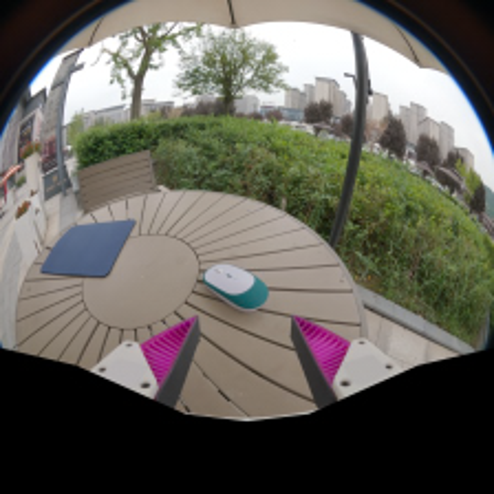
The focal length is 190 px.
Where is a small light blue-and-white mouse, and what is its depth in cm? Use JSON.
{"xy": [237, 287], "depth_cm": 26.2}
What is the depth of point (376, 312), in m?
1.137
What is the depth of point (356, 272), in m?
1.310
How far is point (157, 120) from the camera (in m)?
2.708
